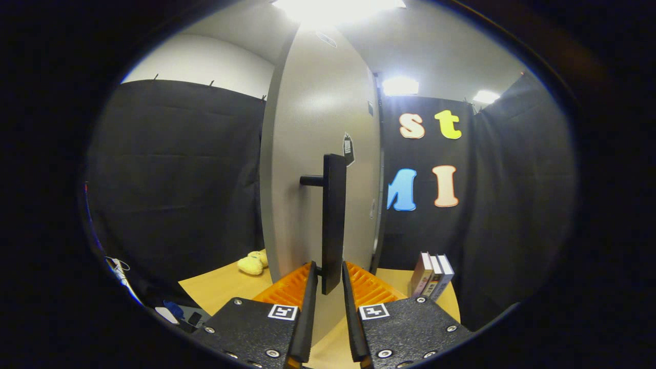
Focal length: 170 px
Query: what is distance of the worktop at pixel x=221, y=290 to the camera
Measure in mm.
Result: roughly 452 millimetres
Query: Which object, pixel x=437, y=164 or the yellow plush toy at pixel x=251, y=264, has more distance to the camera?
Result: pixel x=437, y=164
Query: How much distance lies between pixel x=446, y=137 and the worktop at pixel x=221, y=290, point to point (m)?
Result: roughly 1.546 metres
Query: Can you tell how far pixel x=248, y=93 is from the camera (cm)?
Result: roughly 114.2 centimetres
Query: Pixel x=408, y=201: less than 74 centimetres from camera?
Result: no
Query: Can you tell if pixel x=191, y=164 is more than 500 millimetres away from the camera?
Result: yes
